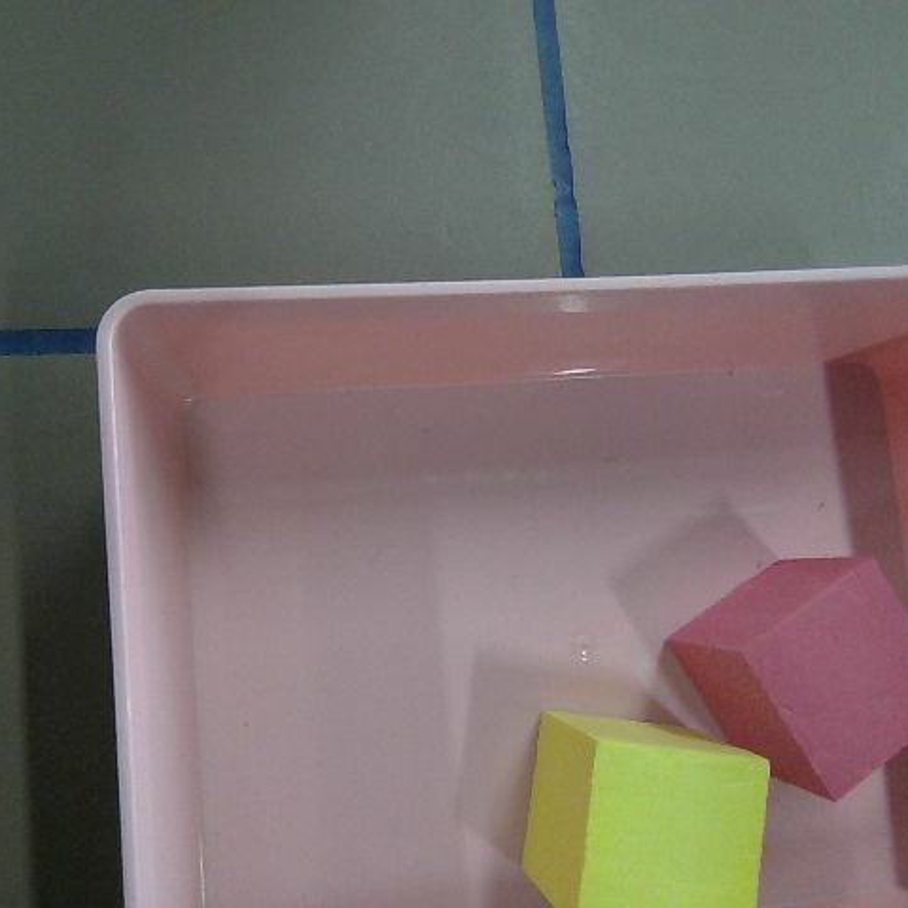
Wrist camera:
Query: Camera distance of the red block at [810, 663]? Answer in cm.
Result: 30.5
Query: gripper aperture needed for the red block at [810, 663]? Answer in cm.
Result: 8.2
